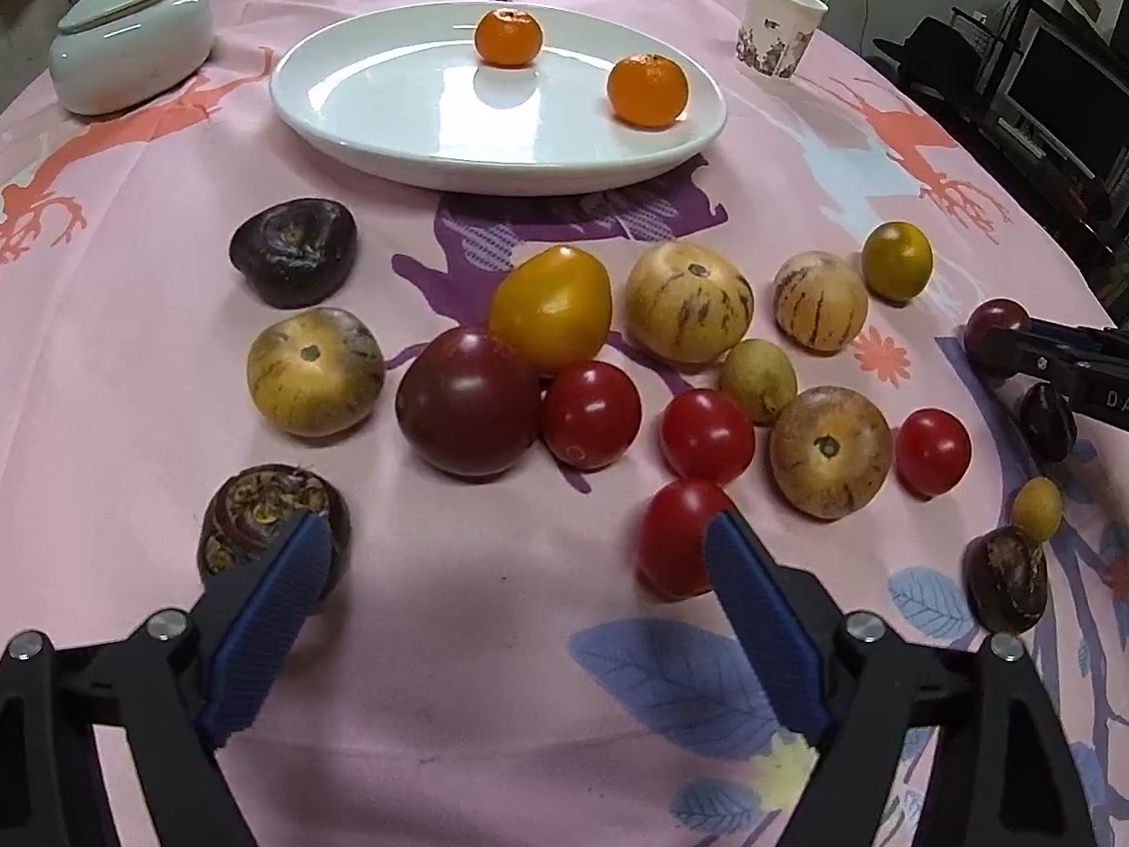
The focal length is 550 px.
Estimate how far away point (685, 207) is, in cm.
25.1
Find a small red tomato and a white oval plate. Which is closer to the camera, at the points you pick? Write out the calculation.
Small red tomato: at (592, 399), depth ≈ 15.0 cm
White oval plate: at (392, 91), depth ≈ 29.2 cm
Depths: 15.0 < 29.2
Answer: small red tomato
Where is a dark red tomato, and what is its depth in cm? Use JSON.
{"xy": [931, 448], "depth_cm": 15.2}
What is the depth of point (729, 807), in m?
0.100
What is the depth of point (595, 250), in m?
0.224
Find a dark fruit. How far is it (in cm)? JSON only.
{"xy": [292, 249], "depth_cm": 18.6}
